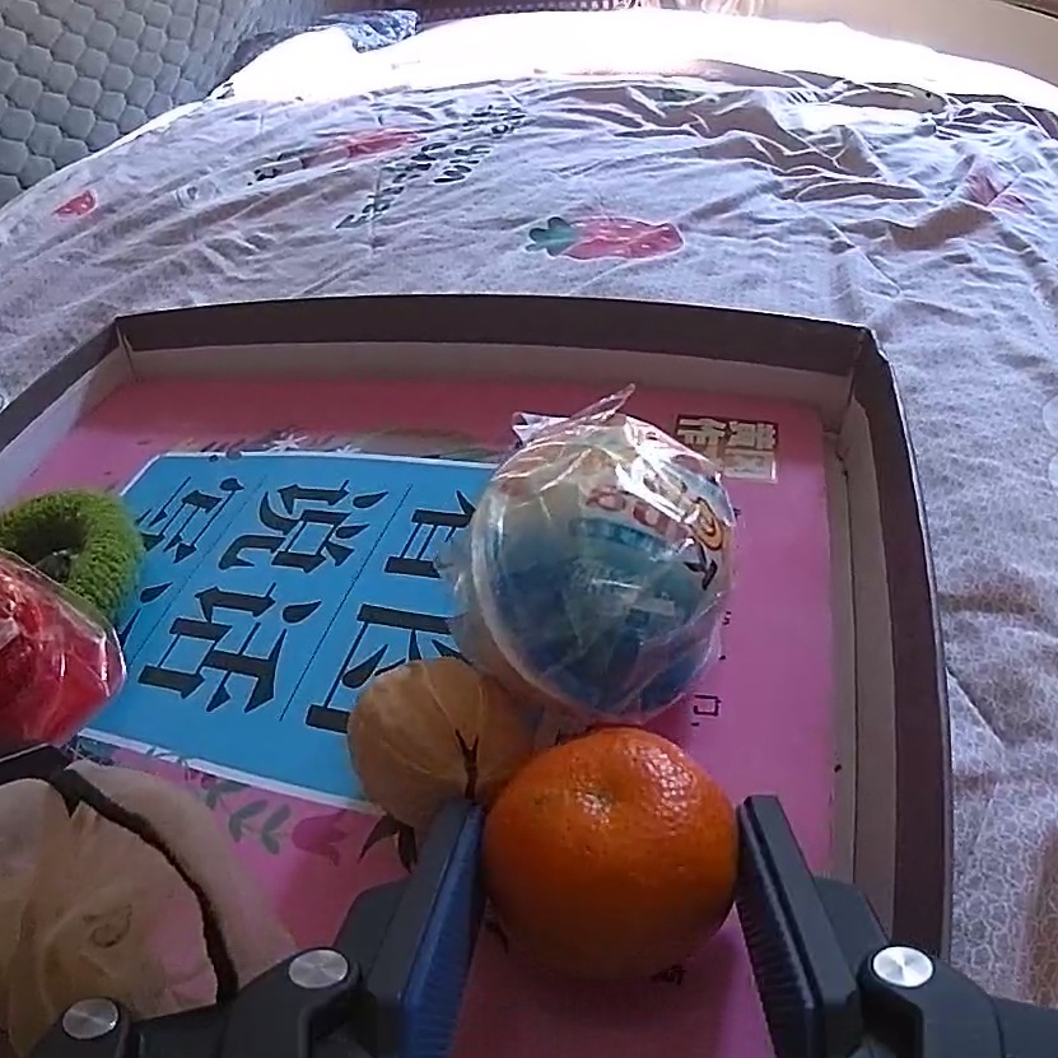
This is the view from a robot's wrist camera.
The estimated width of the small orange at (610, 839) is four centimetres.
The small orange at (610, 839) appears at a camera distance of ten centimetres.
